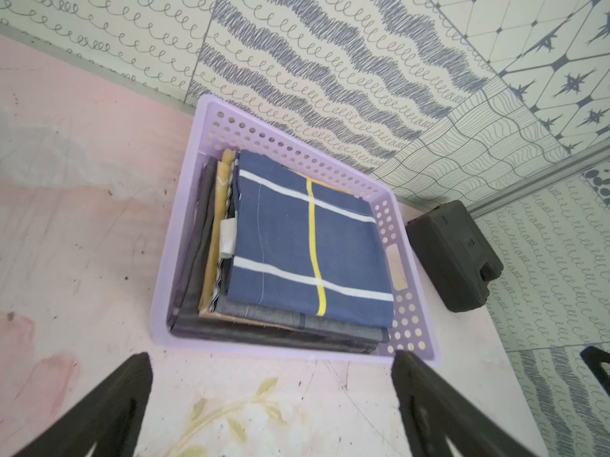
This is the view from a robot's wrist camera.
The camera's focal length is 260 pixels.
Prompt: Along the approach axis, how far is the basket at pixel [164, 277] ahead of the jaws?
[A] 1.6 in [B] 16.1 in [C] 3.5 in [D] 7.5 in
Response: C

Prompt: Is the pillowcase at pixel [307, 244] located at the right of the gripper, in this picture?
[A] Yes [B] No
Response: A

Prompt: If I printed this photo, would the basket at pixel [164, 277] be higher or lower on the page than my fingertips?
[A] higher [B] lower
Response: A

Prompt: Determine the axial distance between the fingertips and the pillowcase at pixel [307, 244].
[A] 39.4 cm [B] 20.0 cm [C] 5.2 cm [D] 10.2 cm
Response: B

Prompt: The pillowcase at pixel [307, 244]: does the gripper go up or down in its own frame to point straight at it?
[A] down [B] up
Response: A

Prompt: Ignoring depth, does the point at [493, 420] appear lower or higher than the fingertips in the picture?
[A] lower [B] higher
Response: A

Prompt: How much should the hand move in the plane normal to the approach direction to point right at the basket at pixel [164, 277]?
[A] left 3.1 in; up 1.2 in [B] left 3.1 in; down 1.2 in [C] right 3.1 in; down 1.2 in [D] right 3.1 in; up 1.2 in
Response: B

